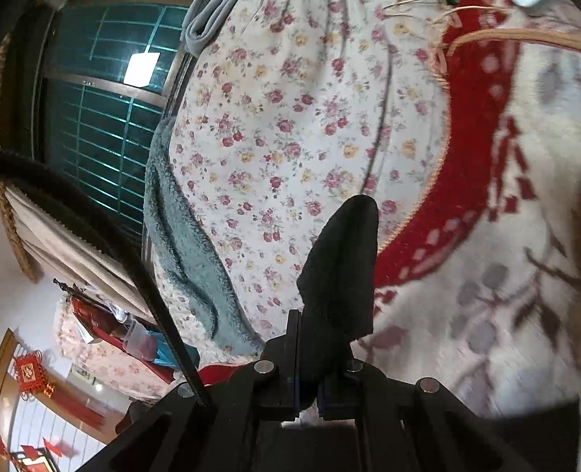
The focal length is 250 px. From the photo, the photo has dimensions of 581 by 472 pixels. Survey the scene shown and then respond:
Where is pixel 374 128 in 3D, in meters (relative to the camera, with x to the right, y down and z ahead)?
(0.124, -0.165, 0.333)

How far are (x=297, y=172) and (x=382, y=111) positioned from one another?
199mm

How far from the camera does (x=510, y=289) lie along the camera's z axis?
5.38 inches

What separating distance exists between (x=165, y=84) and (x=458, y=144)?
1.080 metres

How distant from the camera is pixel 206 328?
2.568ft

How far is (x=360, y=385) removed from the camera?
6.8 cm

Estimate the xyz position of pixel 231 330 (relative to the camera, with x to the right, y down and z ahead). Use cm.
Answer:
(-17.6, 27.3, 66.9)

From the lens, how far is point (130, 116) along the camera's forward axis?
3.322 feet

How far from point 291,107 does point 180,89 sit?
0.579 meters

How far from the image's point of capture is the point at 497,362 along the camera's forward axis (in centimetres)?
11.2

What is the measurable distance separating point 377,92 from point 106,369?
2.217 metres

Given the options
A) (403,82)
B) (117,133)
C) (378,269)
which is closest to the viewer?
(403,82)

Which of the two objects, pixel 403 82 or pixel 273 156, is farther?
pixel 273 156

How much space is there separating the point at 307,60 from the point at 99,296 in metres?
1.705

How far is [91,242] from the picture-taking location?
3.827 feet

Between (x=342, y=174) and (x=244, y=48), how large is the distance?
32.2cm

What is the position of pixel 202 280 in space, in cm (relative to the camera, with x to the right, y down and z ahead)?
(-26.9, 13.2, 71.0)

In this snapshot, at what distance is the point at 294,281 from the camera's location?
0.513 meters

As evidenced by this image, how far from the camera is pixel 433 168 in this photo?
31.0cm

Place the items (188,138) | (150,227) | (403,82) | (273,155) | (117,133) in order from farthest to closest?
(117,133)
(150,227)
(188,138)
(273,155)
(403,82)

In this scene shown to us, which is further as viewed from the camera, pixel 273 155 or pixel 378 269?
pixel 273 155

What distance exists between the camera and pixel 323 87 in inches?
15.13

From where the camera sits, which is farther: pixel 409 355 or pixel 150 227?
pixel 150 227
